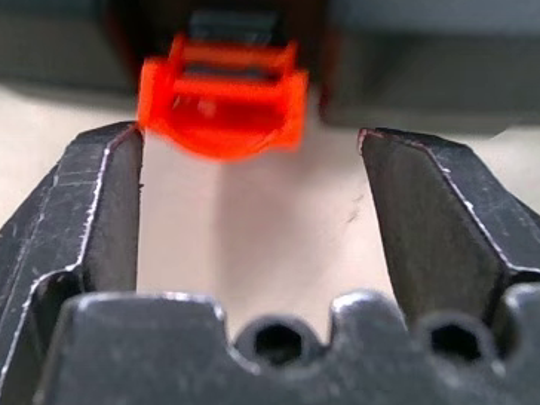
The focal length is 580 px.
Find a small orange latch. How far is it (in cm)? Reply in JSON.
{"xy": [229, 103], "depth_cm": 10.4}
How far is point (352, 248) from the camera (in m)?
0.114
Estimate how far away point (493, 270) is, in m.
0.065
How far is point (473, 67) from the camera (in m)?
0.078
